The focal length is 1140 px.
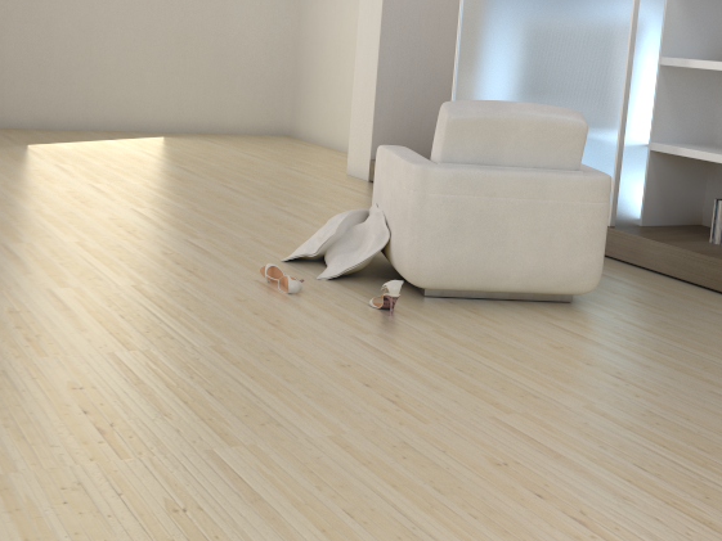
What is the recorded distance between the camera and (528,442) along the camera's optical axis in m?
3.26

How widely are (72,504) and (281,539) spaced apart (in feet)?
1.61

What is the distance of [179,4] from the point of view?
10531mm

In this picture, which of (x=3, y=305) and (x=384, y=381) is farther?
(x=3, y=305)

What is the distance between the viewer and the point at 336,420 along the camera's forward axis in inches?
131

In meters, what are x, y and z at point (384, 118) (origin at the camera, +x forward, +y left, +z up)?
(8.38, -0.17, 1.12)

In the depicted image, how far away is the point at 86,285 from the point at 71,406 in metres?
1.46

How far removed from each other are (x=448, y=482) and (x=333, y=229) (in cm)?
255

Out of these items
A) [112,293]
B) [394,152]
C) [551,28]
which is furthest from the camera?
[551,28]

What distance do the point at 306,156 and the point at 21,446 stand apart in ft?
22.8

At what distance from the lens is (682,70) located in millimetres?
6164

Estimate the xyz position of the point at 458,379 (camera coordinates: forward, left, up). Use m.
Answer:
(3.79, -0.32, -0.36)

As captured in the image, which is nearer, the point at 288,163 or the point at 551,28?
the point at 551,28

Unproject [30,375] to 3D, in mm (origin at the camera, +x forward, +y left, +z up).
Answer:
(3500, 1002, -318)

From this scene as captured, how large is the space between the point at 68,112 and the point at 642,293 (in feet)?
21.4

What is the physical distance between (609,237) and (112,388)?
11.2 feet

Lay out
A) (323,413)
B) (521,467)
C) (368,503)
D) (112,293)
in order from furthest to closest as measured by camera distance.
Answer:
(112,293) → (323,413) → (521,467) → (368,503)

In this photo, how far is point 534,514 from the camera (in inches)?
109

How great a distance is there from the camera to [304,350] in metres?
3.99

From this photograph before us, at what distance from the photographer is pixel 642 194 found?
623 centimetres

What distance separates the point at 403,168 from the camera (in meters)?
4.88

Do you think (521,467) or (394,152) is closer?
(521,467)

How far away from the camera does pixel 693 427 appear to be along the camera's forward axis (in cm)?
350
